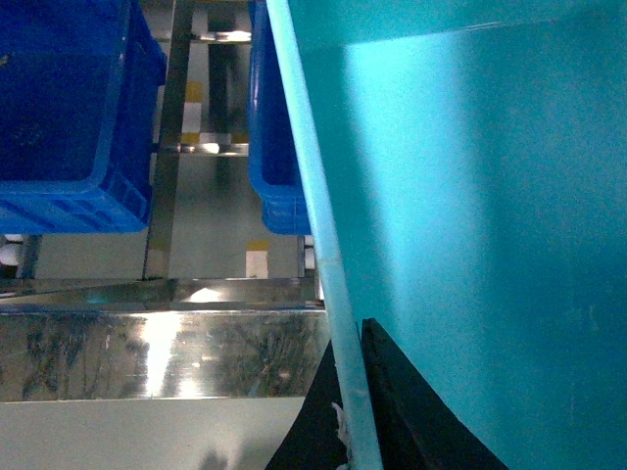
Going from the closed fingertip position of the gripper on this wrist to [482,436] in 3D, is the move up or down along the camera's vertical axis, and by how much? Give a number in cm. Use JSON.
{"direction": "down", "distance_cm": 5.4}

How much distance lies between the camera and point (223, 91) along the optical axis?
0.878m

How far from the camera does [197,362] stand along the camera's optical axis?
17.0 centimetres

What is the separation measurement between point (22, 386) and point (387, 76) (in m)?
0.207

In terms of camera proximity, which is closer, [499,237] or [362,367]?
[362,367]

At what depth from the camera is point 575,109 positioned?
0.176 m

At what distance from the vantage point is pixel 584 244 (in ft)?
0.560

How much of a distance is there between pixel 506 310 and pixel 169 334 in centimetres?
14.4

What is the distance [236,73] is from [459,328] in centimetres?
86.8

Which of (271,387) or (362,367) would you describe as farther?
(271,387)

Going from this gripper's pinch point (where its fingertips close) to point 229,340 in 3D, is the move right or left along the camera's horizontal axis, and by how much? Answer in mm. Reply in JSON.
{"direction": "left", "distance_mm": 49}

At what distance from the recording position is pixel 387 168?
6.57 inches

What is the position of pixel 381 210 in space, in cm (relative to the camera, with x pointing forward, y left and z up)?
(16.5, -2.5, 1.4)

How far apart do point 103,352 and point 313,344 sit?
0.299 ft

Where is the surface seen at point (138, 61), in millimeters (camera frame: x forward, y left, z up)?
(522, 243, 244)

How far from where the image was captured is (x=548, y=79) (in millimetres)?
177

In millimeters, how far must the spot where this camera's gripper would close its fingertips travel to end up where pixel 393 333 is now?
65

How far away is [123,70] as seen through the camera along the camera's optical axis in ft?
1.526

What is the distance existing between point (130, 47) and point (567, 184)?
0.523 metres

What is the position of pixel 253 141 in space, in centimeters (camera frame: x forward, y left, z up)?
(43.3, 7.5, 11.3)

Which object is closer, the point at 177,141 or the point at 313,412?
the point at 313,412

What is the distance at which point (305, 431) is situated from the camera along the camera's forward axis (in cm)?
6.3

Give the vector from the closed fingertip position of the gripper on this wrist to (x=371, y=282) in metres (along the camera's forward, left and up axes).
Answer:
(0.062, -0.012, 0.007)

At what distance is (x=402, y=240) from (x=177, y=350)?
10.7 cm

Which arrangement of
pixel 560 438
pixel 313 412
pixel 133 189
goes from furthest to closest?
pixel 133 189 > pixel 560 438 > pixel 313 412

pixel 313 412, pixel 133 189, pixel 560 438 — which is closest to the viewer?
pixel 313 412

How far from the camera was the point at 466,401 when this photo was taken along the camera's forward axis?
15.7cm
